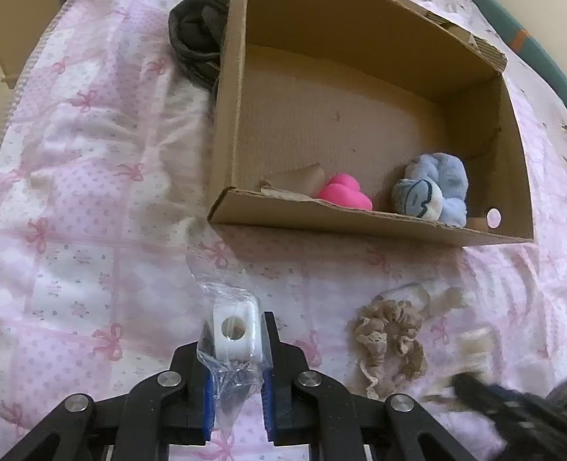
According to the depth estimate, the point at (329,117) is 269 millimetres from the camera.
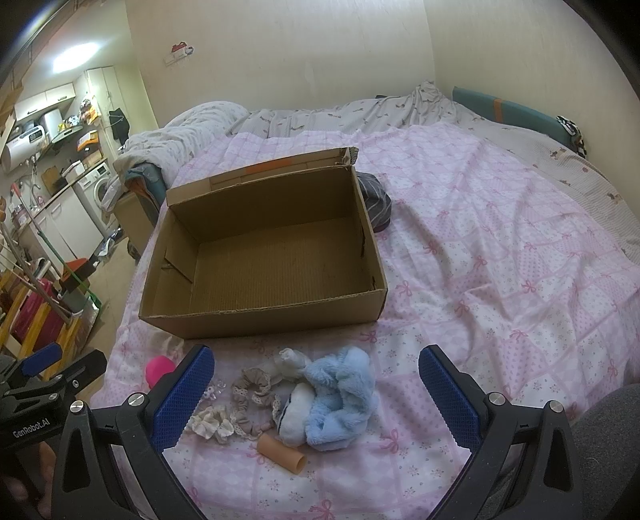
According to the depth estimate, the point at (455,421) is 67 millimetres from the camera.
